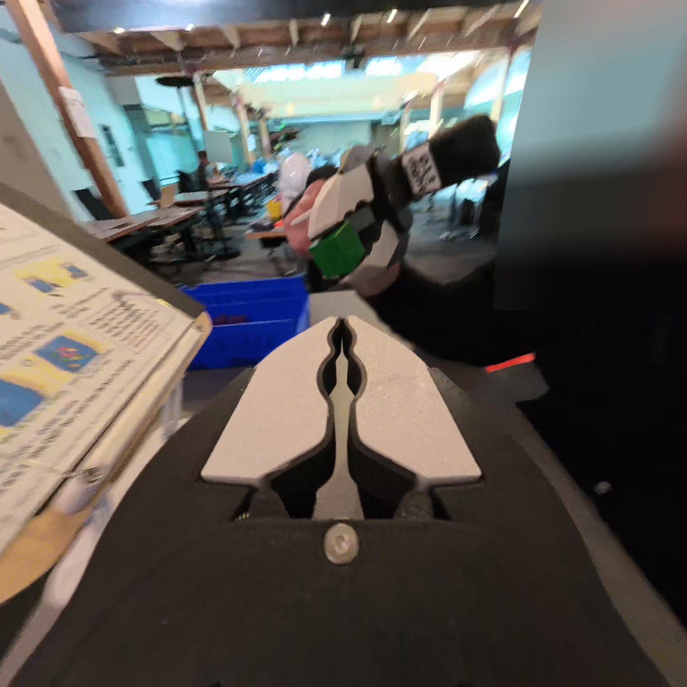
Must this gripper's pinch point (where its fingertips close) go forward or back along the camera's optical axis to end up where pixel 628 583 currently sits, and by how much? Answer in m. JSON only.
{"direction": "forward", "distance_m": 0.117}

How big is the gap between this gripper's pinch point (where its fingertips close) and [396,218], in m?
0.159

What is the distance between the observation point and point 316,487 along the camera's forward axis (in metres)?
0.075

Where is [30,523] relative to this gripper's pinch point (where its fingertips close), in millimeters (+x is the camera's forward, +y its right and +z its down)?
(29, -186, 117)

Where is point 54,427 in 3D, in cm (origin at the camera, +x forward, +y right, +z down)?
(20.8, -20.9, 6.1)

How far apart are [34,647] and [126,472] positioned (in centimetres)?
16.6

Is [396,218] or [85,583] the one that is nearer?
[85,583]

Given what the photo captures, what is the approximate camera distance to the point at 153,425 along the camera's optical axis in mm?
456

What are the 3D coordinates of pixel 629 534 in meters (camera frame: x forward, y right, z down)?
(0.278, 0.276, 0.184)

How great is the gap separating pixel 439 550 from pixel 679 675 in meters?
0.357

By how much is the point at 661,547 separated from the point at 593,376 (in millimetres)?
159

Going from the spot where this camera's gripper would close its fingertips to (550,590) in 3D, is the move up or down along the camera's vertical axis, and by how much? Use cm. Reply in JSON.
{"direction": "down", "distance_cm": 4.8}

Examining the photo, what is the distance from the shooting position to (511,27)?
196.09 inches

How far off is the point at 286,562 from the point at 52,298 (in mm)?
349

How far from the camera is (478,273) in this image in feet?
1.457

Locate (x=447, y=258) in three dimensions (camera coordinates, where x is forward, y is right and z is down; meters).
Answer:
(3.392, 1.223, -0.996)

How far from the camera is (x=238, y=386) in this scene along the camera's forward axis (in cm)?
8.7

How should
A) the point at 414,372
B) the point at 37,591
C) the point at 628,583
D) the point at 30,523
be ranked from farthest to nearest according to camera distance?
the point at 37,591 > the point at 628,583 > the point at 30,523 > the point at 414,372

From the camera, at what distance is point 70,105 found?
3.146 meters

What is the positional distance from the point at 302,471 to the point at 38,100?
8122 millimetres

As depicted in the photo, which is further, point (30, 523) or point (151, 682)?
point (30, 523)

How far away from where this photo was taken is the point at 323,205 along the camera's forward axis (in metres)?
0.190

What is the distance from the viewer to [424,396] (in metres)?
0.084

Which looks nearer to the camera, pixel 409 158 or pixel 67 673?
pixel 67 673

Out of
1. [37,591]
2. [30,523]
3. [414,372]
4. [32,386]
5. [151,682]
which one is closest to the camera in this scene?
[151,682]

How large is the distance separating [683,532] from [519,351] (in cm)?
26.1

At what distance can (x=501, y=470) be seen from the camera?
6.4cm
